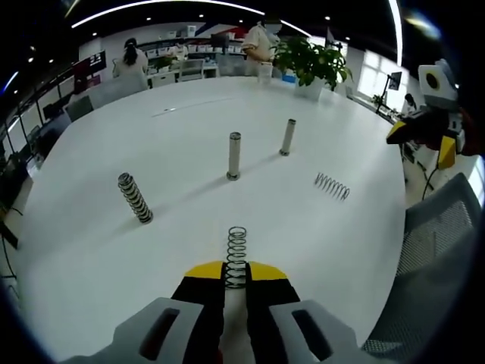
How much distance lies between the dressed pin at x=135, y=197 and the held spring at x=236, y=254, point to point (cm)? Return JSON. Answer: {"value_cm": 10.3}
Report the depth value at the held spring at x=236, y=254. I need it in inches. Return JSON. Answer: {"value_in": 5.2}
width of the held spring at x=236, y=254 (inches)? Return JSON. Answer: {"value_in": 0.7}
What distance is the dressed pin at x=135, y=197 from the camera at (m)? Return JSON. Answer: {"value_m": 0.120}
